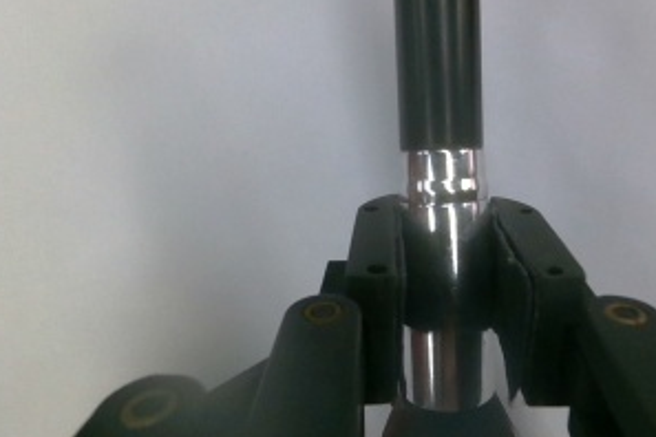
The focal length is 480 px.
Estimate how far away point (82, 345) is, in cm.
15.1
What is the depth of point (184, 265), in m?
0.15
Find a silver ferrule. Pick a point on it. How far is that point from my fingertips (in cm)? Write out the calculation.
Where the fingertips would meet: at (439, 234), depth ~ 11.2 cm
Silver ferrule: at (449, 376), depth ~ 8.8 cm
Forward = object depth - fingertip depth = 8.8 - 11.2 = -2.4 cm
Right of the fingertips ~ 0.0 cm
Down from the fingertips ~ 2.5 cm
Distance = sqrt(forward**2 + right**2 + down**2) = sqrt((-2.4)**2 + 0.0**2 + 2.5**2) = 3.5 cm
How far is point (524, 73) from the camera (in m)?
0.16
